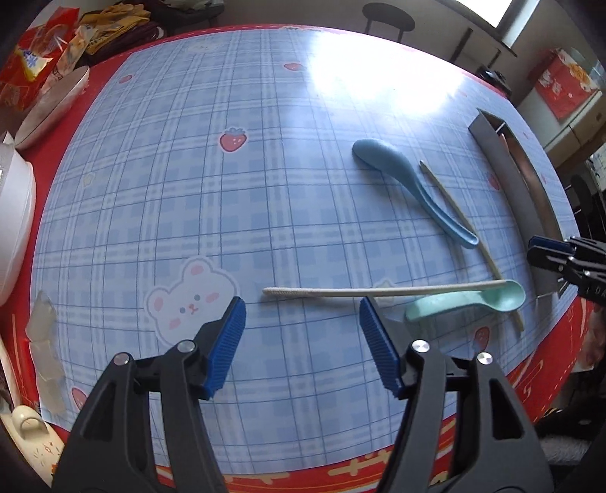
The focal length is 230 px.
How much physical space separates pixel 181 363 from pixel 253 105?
233 mm

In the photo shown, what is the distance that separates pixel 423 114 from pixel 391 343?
11.92 inches

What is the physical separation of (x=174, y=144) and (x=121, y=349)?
18.0cm

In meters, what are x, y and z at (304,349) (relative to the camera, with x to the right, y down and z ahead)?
(0.001, 0.068, 0.140)

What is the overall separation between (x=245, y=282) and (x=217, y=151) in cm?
11.6

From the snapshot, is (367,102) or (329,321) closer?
(329,321)

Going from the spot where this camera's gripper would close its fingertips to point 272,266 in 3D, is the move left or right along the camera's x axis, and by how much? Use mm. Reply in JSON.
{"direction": "left", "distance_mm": 20}

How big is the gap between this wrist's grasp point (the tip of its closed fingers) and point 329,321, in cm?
3.0

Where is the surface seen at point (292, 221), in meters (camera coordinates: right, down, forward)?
(-0.007, -0.016, 0.168)

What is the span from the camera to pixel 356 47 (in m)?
0.303

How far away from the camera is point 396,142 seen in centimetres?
21.7

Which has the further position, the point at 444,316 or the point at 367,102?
the point at 367,102

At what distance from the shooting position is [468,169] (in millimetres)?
226

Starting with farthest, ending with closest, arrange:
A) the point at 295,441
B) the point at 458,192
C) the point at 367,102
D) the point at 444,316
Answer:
1. the point at 367,102
2. the point at 458,192
3. the point at 444,316
4. the point at 295,441

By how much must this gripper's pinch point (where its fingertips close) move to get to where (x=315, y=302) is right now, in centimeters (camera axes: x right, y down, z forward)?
(0.8, 0.4, 2.0)

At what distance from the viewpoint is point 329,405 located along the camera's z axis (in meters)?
0.128

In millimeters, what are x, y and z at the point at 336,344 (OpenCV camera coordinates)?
(22, 67, 143)

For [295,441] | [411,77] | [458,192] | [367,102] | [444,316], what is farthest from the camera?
[411,77]

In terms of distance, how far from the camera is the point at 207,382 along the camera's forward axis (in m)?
0.062

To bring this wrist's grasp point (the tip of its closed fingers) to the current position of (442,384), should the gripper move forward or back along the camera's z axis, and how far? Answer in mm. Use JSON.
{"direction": "back", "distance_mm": 78}

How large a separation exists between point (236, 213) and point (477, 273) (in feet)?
0.730

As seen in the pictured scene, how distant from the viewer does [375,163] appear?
18.8 centimetres

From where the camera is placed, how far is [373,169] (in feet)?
0.646

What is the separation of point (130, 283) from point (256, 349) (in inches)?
4.09

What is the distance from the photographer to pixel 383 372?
3.02 inches

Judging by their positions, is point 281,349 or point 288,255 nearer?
point 281,349

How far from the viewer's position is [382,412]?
0.129m
